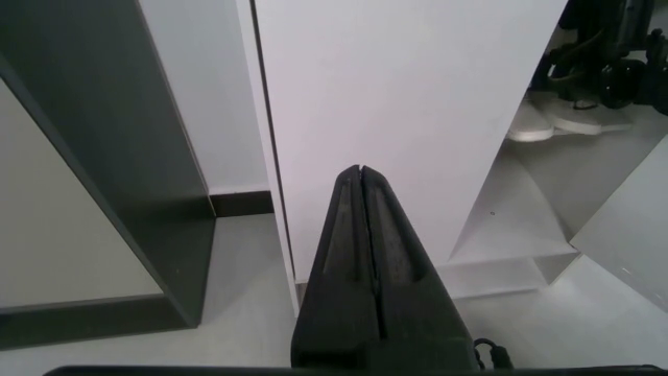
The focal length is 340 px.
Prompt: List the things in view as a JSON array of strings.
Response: ["black gripper", "white cabinet", "shelf", "dark objects on the shelf", "dark grey panel", "light-coloured panel", "pale floor", "black cable end"]

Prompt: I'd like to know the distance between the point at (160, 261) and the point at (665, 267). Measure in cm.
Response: 73.4 cm

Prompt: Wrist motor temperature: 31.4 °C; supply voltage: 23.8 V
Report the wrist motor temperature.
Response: 31.4 °C

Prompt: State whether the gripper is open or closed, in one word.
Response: Closed

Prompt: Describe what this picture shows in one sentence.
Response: A black gripper points toward a white cabinet whose open section at the right has a shelf holding dark objects, with a grey-framed panel on the left and a pale floor below.

